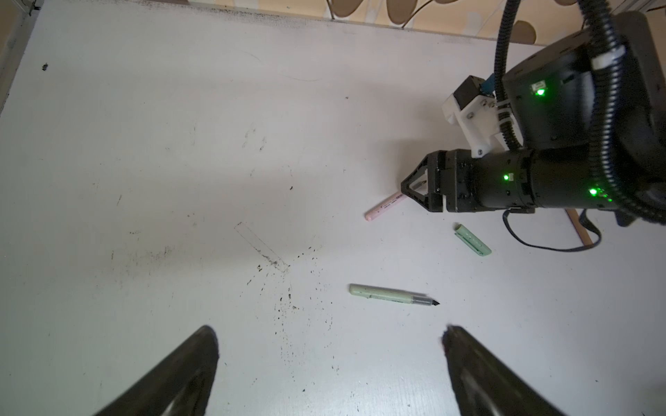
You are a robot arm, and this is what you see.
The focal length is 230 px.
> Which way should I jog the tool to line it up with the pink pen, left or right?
right
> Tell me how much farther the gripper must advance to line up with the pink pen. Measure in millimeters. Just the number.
266
